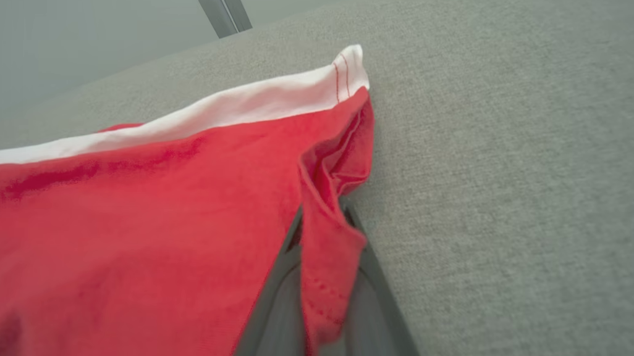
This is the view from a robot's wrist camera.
Query: Report the depth value at the point at (354, 72).
Result: 15.4 cm.
Query: How far off is the point at (354, 72) from the point at (33, 166)?
Result: 17.9 cm.
Query: I wonder if the point at (33, 166) is further away from the camera than the point at (160, 19).
Result: No.
Query: Estimate how far from the lens the point at (471, 133) is.
Result: 13.9 cm.
Query: distance the point at (160, 19) and the point at (471, 133)
Result: 64.9 cm.
Query: Estimate how far from the lens the point at (153, 69) is.
Result: 29.0 cm.
